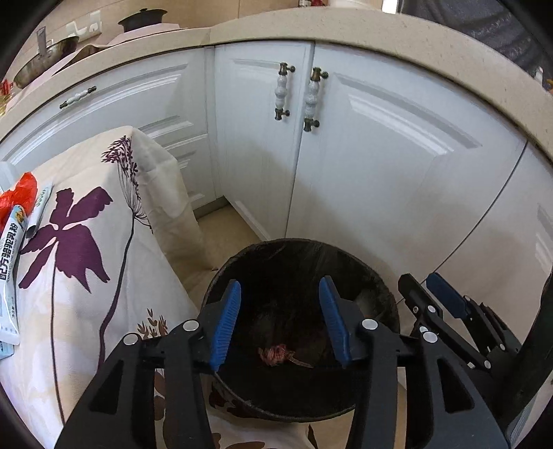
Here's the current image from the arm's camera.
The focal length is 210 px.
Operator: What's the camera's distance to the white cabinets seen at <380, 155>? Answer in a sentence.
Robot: The white cabinets seen at <380, 155> is at a depth of 28 centimeters.
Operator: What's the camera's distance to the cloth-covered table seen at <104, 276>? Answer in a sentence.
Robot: The cloth-covered table seen at <104, 276> is at a depth of 11 centimeters.
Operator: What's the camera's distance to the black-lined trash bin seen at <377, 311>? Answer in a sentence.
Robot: The black-lined trash bin seen at <377, 311> is at a depth of 29 centimeters.
